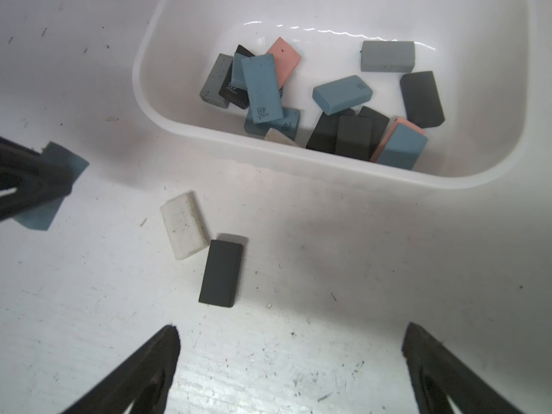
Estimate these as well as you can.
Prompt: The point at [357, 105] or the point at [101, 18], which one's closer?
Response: point at [357, 105]

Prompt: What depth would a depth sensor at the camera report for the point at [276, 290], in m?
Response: 0.180

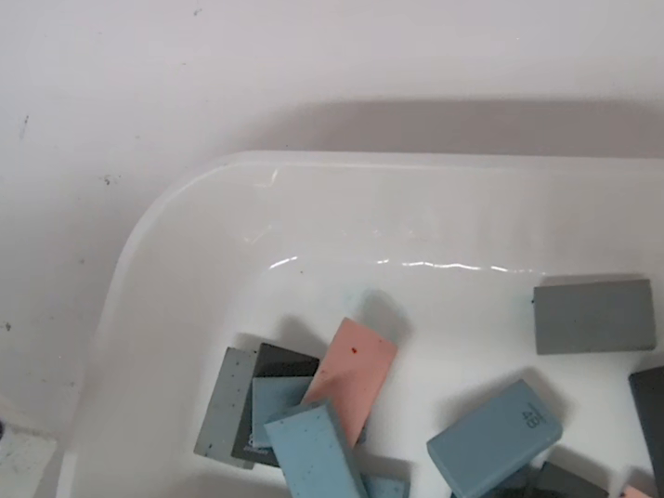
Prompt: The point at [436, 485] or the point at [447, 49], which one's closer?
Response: point at [436, 485]

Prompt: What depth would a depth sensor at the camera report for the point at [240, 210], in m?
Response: 0.262

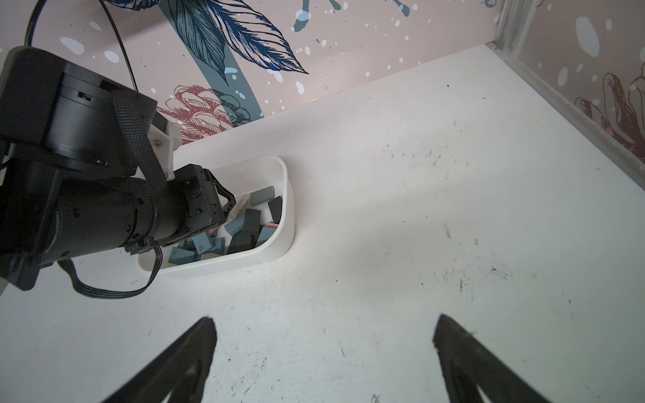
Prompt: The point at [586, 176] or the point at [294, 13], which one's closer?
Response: point at [586, 176]

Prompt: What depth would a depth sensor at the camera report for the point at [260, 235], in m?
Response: 0.357

